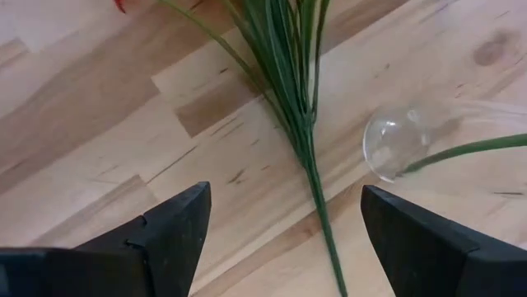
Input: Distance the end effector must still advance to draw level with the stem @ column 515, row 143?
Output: about 108 mm
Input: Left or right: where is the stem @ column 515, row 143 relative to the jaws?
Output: right
